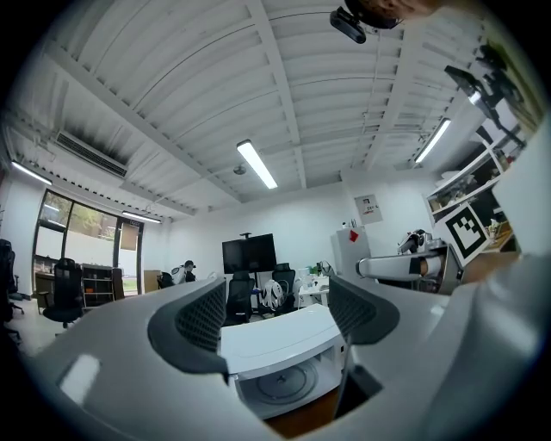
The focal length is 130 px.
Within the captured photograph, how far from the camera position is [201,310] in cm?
4.8

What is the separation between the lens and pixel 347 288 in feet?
0.266
